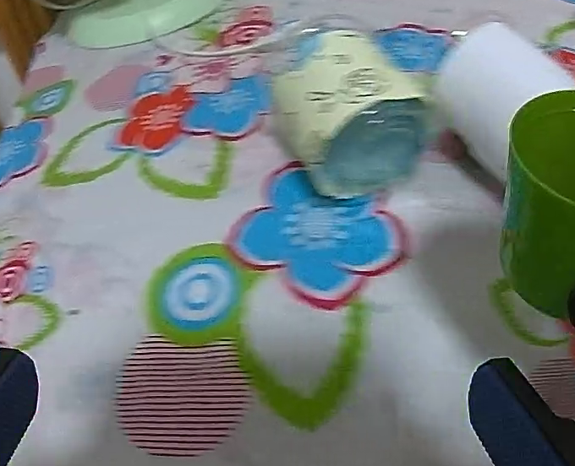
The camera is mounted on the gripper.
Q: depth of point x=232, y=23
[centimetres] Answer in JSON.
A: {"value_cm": 42.7}
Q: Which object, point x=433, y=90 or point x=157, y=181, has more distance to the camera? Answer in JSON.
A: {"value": "point x=157, y=181"}
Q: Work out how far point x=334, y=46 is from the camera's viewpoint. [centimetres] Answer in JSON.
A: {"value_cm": 24.2}
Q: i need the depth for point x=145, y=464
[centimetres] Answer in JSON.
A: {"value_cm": 18.6}
